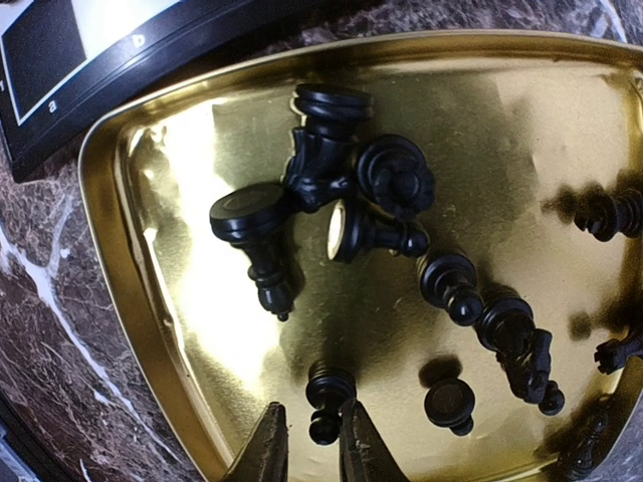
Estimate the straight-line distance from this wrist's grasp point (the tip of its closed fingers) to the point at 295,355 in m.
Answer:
0.019

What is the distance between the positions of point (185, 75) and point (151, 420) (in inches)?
5.21

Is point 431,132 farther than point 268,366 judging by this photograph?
No

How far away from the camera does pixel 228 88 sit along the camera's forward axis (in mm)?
76

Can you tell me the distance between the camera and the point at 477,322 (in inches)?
3.47

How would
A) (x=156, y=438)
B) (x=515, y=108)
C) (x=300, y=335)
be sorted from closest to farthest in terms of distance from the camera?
(x=515, y=108) < (x=300, y=335) < (x=156, y=438)

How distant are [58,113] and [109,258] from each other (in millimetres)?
42

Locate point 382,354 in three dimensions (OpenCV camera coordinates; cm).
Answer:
(2.1, 3.4, 9.8)

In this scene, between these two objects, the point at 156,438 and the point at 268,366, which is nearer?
the point at 268,366

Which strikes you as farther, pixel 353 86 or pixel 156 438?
pixel 156 438

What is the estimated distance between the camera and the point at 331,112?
0.213ft

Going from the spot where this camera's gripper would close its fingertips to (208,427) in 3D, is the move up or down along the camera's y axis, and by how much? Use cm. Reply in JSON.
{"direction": "down", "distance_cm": 1.9}

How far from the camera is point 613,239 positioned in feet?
0.261

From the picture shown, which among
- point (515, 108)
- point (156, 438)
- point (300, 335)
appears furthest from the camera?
point (156, 438)

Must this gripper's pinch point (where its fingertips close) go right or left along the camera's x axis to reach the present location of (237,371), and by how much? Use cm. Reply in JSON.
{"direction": "left", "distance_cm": 2.5}

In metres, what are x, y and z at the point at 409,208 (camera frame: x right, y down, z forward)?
(0.020, -0.007, 0.069)

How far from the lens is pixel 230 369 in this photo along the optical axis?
0.105 meters

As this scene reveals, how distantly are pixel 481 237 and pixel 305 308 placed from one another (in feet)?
0.172

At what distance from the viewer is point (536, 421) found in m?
0.104

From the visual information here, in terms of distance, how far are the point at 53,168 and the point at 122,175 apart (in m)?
0.034

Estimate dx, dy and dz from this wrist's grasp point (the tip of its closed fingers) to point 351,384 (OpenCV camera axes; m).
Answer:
(0.011, -0.009, 0.004)

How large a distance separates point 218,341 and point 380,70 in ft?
0.294

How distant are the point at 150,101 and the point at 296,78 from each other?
0.035 metres

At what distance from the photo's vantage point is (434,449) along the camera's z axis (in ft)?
0.363

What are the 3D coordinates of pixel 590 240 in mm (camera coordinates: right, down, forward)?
(84, 0, 81)

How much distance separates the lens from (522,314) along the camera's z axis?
0.079 meters

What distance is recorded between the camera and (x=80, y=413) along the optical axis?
0.130 meters
